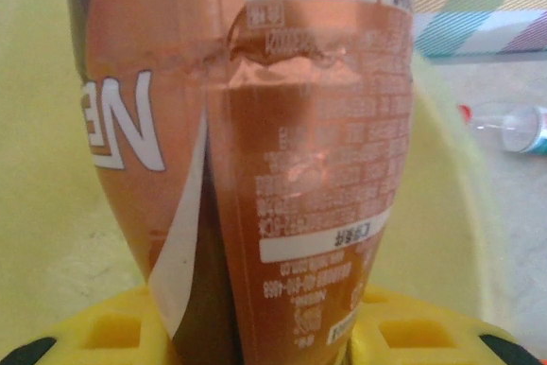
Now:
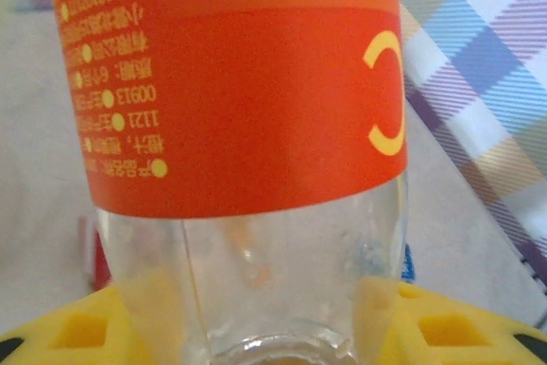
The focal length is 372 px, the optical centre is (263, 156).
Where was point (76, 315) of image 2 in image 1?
on the gripper
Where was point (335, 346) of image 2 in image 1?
moved
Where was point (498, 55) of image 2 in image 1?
out of view
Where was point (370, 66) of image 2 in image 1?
out of view
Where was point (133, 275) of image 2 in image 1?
moved
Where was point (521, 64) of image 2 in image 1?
out of view
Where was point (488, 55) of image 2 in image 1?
out of view
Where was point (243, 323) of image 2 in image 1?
out of view
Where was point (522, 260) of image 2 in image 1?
out of view
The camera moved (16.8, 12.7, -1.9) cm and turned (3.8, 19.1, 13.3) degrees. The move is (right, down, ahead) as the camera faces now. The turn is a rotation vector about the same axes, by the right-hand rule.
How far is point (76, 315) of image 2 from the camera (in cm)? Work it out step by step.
In image 1: it moves with the camera, so can't triangulate
Depth ≈ 6.9 cm
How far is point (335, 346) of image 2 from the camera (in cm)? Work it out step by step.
In image 1: it moved, so can't triangulate
Depth ≈ 5.6 cm
